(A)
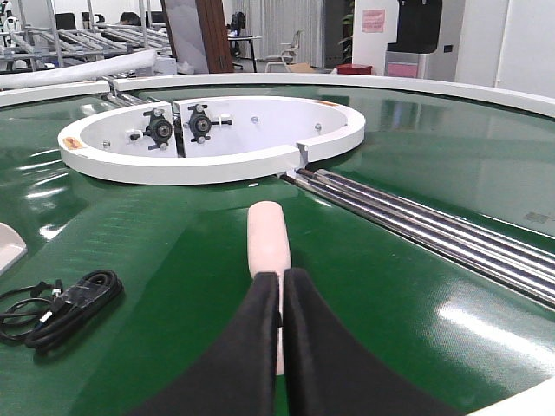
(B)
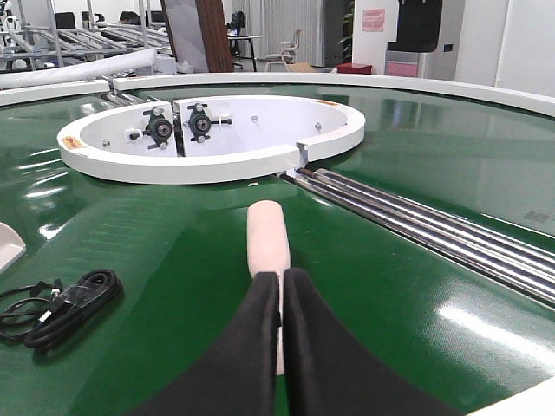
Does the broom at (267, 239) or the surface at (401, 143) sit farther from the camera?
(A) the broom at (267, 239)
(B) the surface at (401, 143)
B
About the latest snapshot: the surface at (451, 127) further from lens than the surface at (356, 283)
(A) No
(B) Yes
B
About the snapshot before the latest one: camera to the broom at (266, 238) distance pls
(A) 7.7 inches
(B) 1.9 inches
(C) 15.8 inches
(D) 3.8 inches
C
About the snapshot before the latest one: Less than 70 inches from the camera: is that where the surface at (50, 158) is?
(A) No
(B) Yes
B
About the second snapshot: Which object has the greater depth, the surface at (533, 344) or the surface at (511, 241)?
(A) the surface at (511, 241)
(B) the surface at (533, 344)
A
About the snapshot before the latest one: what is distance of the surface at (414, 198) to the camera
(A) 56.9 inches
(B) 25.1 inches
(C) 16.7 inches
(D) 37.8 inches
B
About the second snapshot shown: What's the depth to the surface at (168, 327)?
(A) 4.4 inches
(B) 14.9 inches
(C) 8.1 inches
B
